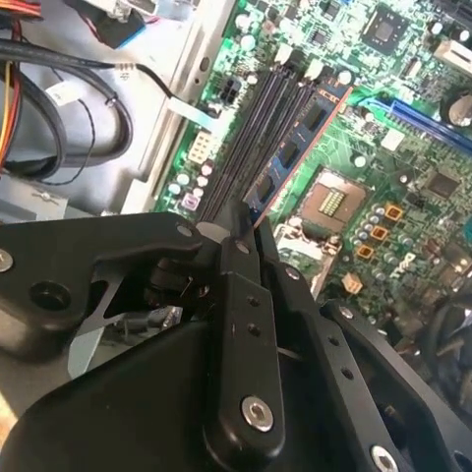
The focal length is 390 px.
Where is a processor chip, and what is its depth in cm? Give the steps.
Position in the image: (383, 31)
Opposite edges: (369, 21), (399, 38)
Size in pixels = sqrt((399 - 369)**2 + (38 - 21)**2) = 34 px
True size ~ 2.2 cm
Distance from the camera = focal length * true size / size in pixels = 390 * 2.2 / 34 = 25.2 cm
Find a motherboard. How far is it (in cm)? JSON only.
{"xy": [375, 125], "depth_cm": 26.2}
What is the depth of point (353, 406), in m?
0.07
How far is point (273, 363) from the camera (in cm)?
7.5
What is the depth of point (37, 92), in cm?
23.4
